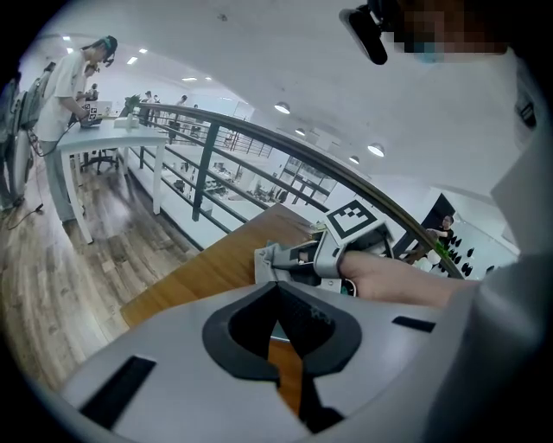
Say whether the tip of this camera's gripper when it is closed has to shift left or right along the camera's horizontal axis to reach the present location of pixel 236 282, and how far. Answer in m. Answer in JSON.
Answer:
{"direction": "left", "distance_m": 0.075}

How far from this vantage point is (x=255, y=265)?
0.779 ft

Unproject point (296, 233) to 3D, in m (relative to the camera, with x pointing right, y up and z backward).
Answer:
(0.073, -0.048, -0.439)

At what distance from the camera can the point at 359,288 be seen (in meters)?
0.125

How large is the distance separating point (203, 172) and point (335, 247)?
1.011 meters

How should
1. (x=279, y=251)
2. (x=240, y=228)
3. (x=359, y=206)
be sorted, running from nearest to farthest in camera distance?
(x=359, y=206) < (x=279, y=251) < (x=240, y=228)

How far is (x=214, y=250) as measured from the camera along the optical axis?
0.241m

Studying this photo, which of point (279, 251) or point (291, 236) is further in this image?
point (291, 236)

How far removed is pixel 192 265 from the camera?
0.637ft

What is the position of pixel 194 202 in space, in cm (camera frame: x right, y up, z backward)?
(-67.5, 13.7, -99.2)

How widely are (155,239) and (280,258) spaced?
118.1 centimetres

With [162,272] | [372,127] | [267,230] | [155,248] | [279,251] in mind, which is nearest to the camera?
[279,251]

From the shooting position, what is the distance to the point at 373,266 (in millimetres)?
125

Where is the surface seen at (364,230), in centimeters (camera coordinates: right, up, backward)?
(10.0, -1.3, -13.1)

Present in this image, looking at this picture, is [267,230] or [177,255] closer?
[267,230]

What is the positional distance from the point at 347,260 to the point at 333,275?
0.079 feet

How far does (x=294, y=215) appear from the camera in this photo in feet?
1.798

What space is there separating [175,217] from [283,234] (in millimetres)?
1133

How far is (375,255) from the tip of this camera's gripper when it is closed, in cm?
11.6

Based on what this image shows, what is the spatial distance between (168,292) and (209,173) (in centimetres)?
89.8

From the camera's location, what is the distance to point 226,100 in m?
3.529

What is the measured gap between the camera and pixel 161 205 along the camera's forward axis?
3.387 feet

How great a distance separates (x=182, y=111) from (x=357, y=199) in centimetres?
129.5

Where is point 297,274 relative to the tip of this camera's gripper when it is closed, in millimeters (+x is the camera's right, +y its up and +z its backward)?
(29, -39, -95)

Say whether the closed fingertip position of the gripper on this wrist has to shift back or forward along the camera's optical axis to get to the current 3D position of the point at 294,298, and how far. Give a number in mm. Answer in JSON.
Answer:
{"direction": "back", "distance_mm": 33}

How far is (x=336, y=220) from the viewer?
0.166 meters

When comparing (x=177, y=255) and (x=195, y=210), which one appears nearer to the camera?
(x=177, y=255)
